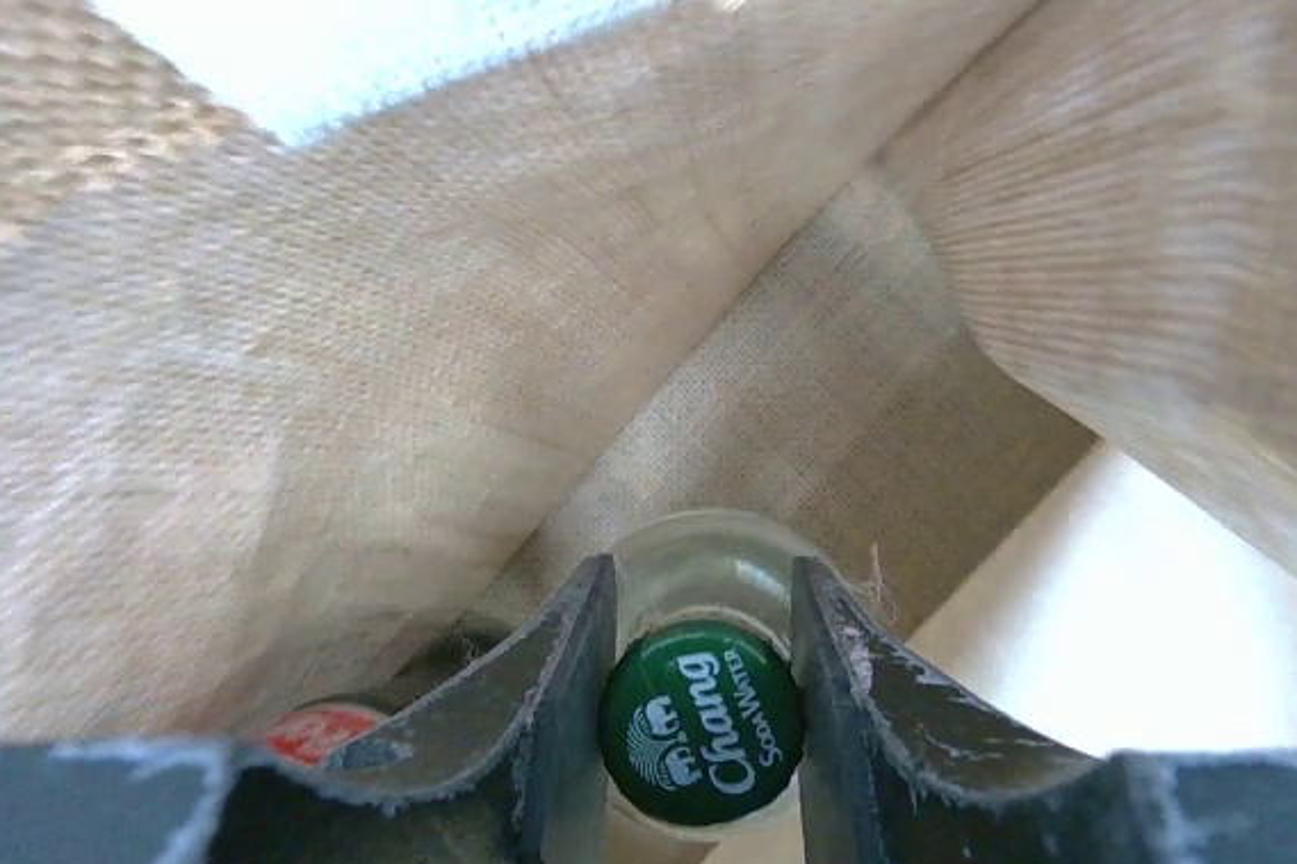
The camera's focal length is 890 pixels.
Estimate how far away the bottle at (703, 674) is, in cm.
10.8
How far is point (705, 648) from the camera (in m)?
0.108
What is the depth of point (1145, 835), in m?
0.032
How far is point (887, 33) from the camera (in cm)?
13.4
